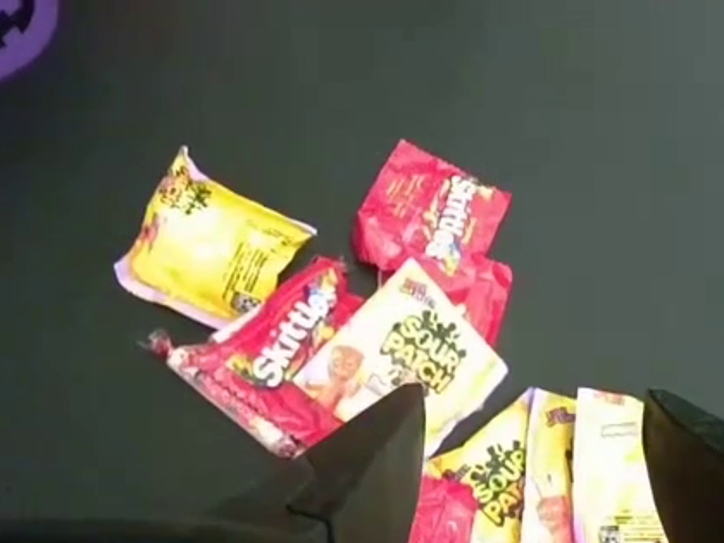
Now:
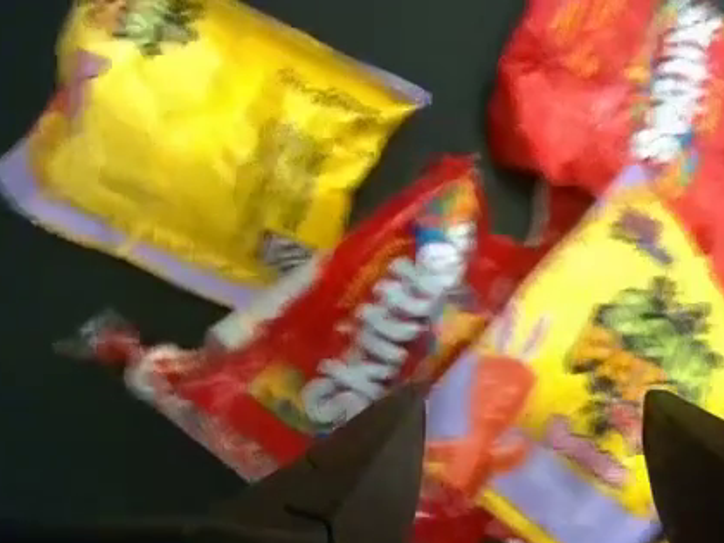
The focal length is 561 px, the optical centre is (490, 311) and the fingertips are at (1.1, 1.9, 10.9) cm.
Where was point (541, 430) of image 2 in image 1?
[367, 381]
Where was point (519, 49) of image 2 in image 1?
[368, 205]
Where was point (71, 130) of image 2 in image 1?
[150, 248]
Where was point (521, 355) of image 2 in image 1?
[356, 345]
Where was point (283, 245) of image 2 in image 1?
[244, 299]
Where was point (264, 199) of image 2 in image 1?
[237, 278]
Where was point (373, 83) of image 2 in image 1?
[290, 225]
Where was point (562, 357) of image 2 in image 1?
[378, 347]
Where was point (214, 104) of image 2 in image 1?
[216, 235]
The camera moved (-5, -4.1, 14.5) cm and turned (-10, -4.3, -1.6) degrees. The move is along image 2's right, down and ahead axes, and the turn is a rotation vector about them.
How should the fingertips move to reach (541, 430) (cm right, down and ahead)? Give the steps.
Same point in image 1: (367, 381)
Lens distortion: small
Without the rotation = (367, 381) rotated by (10, 4.3, 1.6) degrees = (411, 280)
Parallax in y = 280 - 430 = -150 px
Pixels from centre = 280 - 311 = -31 px
Depth = (focal length * move down - pixels from centre * move ahead) / parallax = (561 * (-4.1) - (-31) * 14.5) / (-150) = (-2300.1 - (-449.5)) / (-150) = -1850.6 / (-150) = 12.3 cm
Right of the camera = (x - centre x) * depth / focal length = (541 - 490) * 12.3 / 561 = 1.1 cm
Down from the camera = (y - centre y) * depth / focal length = (430 - 311) * 12.3 / 561 = 2.6 cm
Offset = (right, down, depth) - fingertips = (1.1, 2.6, 12.3) - (1.1, 1.9, 10.9) = (0.0, 0.7, 1.4) cm
Would closing now pinch that exact spot? maybe
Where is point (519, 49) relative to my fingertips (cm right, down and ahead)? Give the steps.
Same point in image 1: (368, 205)
Lens distortion: small
Without the rotation = (368, 205) rotated by (10, 4.3, 1.6) degrees = (411, 98)
Parallax in x = 411 - 519 = -108 px
Pixels from centre = 411 - 490 = -79 px
Depth = (focal length * move right - pixels from centre * move ahead) / parallax = (561 * (-5) - (-79) * 14.5) / (-108) = (-2805 - (-1145.5)) / (-108) = -1659.5 / (-108) = 15.4 cm
Right of the camera = (x - centre x) * depth / focal length = (519 - 490) * 15.4 / 561 = 0.8 cm
Down from the camera = (y - centre y) * depth / focal length = (49 - 311) * 15.4 / 561 = -7.2 cm
Offset = (right, down, depth) - fingertips = (0.8, -7.2, 15.4) - (1.1, 1.9, 10.9) = (-0.3, -9.1, 4.5) cm
Would closing now pinch that exact spot? no
